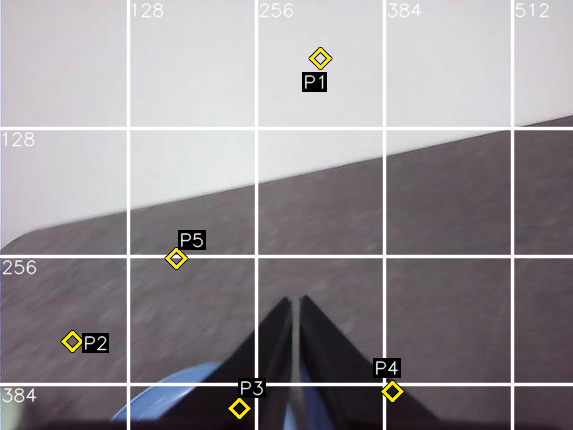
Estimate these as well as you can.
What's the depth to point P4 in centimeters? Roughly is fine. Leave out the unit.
7
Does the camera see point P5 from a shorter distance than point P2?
nope
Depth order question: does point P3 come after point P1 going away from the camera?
nope
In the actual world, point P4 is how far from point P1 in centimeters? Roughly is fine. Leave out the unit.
66
